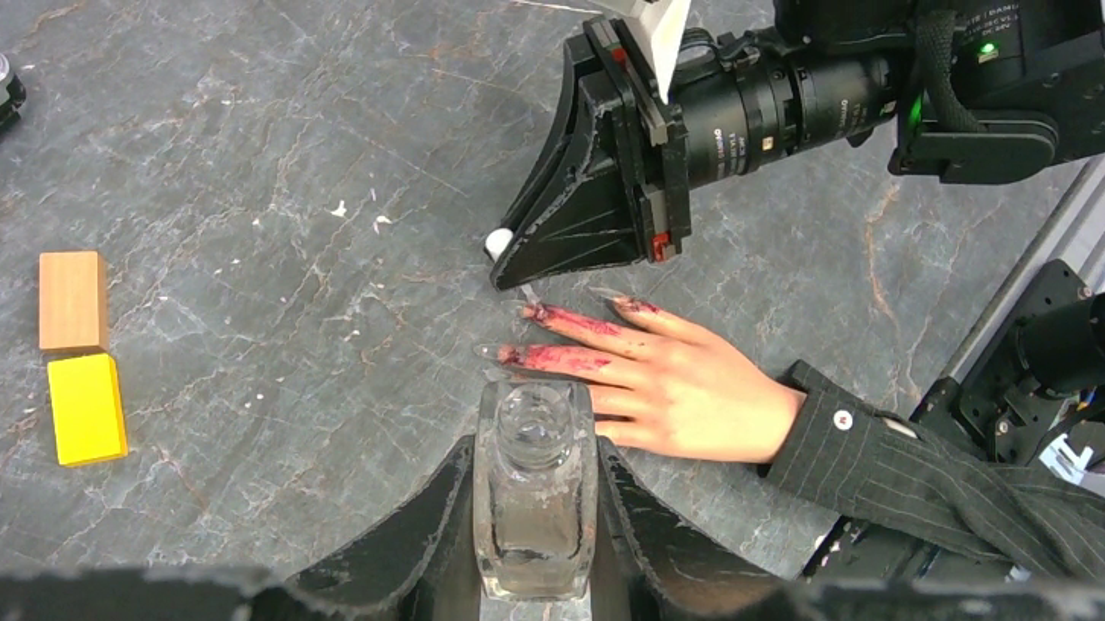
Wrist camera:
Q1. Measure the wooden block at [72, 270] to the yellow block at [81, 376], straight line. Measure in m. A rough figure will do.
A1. About 0.06 meters.

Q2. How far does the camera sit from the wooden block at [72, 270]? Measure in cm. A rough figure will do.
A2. About 32 centimeters.

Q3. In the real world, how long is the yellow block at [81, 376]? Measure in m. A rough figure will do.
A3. About 0.05 meters.

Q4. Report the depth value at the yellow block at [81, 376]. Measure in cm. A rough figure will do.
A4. About 31 centimeters.

